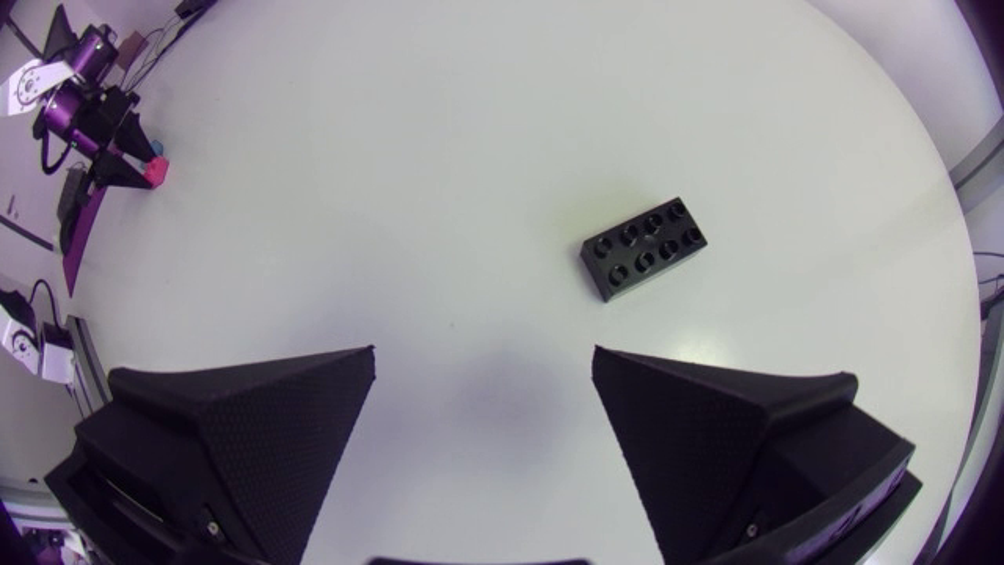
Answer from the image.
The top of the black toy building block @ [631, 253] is 2.2 cm above the table.
